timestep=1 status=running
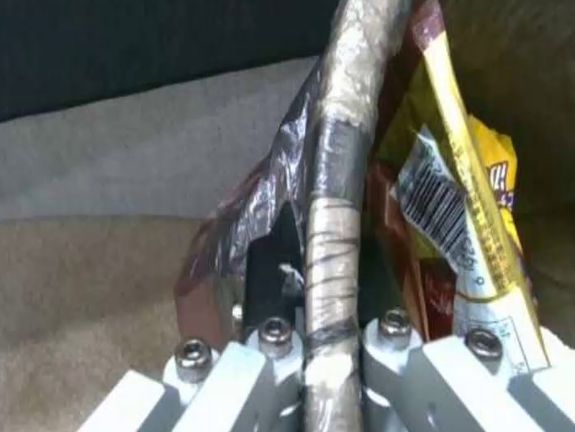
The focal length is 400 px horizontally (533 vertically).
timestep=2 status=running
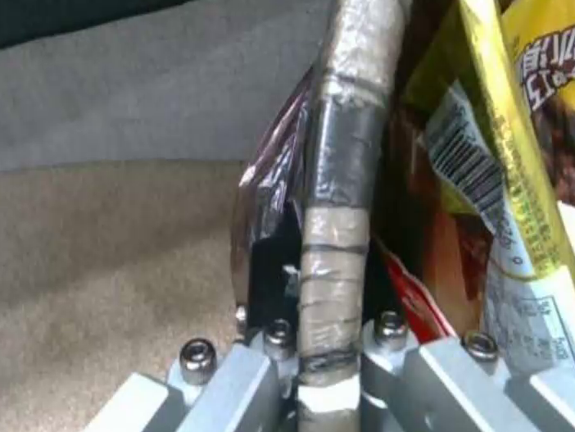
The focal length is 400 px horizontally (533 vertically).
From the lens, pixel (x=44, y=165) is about 40 centimeters away.
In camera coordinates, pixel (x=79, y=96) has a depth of 34 centimeters.
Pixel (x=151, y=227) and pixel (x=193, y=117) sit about 9 centimeters from each other.
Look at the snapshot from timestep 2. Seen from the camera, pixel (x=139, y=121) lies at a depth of 37 centimeters.
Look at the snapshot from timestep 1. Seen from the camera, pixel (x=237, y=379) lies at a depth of 8 centimeters.
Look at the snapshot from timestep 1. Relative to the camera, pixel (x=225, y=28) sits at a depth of 25 centimeters.
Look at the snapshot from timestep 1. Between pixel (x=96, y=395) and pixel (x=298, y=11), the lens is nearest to pixel (x=298, y=11).
